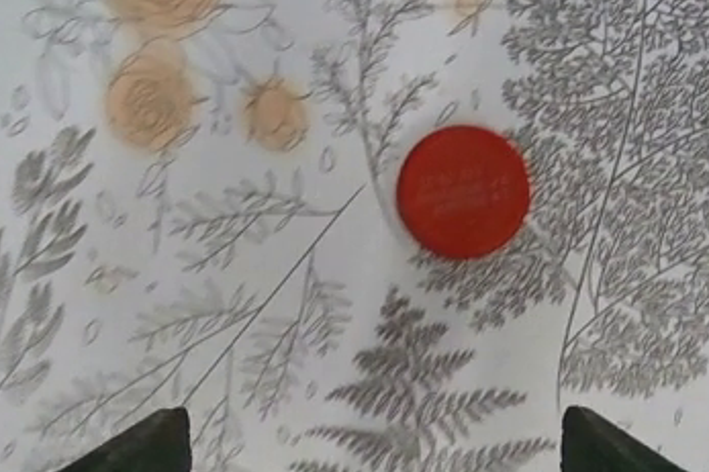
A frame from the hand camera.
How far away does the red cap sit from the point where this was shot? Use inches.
9.3 inches
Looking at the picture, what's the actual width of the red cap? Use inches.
1.6 inches
